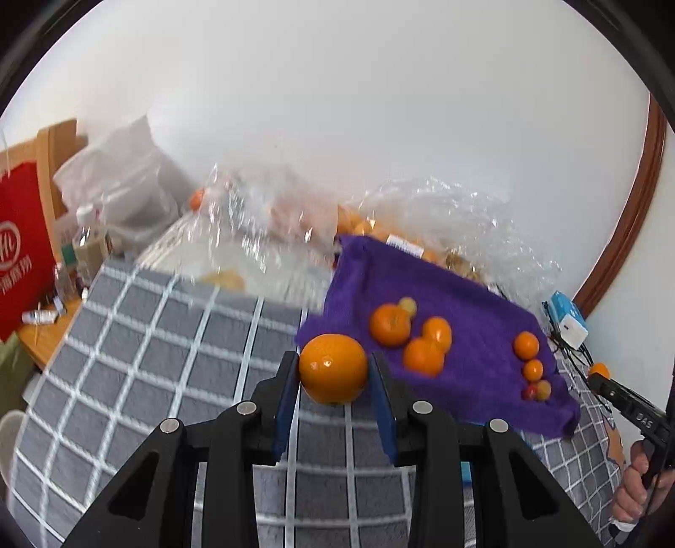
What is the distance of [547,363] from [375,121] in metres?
0.46

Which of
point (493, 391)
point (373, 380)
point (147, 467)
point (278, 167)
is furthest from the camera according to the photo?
point (278, 167)

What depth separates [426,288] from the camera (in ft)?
1.12

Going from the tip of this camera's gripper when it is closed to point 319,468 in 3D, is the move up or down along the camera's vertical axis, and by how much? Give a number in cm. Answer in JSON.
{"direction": "down", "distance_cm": 8.1}

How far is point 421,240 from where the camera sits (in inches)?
15.33

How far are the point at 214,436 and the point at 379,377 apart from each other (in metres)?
0.06

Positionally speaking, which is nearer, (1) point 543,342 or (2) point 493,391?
(2) point 493,391

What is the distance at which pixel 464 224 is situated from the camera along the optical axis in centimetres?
40.6

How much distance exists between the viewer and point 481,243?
1.329ft

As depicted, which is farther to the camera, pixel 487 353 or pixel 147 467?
pixel 487 353

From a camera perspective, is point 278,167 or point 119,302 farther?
point 278,167

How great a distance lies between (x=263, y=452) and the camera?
0.06 meters

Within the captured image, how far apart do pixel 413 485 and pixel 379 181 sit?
0.43m

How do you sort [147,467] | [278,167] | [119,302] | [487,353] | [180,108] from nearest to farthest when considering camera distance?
[147,467], [119,302], [487,353], [278,167], [180,108]

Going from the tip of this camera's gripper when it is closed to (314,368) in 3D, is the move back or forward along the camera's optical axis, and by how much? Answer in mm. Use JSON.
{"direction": "back", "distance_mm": 22}

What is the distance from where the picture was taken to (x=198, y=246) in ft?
0.76

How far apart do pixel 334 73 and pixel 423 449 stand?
469 mm

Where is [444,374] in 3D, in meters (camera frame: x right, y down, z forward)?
(0.112, 0.082, 0.235)

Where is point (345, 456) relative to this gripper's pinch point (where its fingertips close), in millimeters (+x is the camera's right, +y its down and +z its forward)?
(9, 80, 25)

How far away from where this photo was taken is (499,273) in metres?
0.39

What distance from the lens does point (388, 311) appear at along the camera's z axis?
237 mm

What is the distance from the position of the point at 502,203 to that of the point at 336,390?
0.50m

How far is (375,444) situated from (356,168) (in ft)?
1.32

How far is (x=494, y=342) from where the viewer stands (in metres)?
0.30

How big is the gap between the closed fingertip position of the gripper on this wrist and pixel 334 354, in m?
0.02

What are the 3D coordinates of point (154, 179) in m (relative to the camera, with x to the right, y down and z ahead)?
(-0.294, -0.186, 0.322)

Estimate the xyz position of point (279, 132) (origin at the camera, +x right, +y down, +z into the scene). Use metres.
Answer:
(-0.092, -0.272, 0.372)
